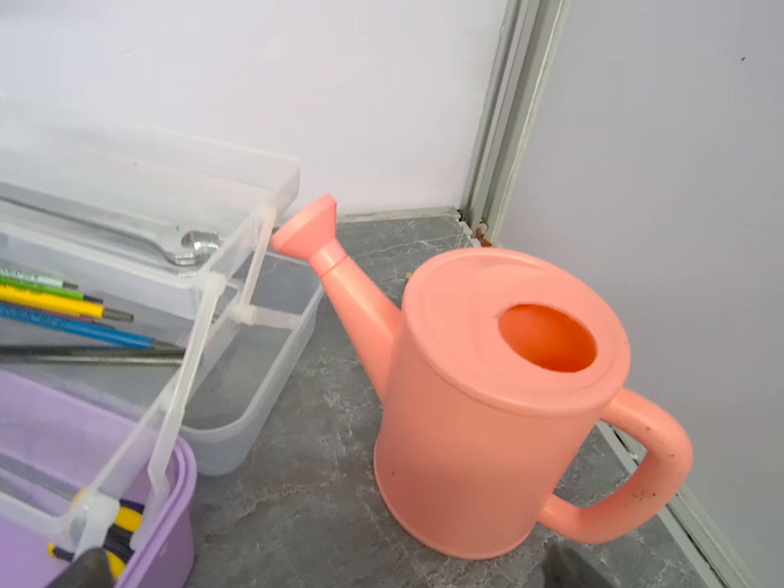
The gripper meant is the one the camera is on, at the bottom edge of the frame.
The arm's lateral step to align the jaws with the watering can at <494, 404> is 65 mm right.
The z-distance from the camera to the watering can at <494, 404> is 190 mm.
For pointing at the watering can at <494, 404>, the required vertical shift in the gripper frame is down.
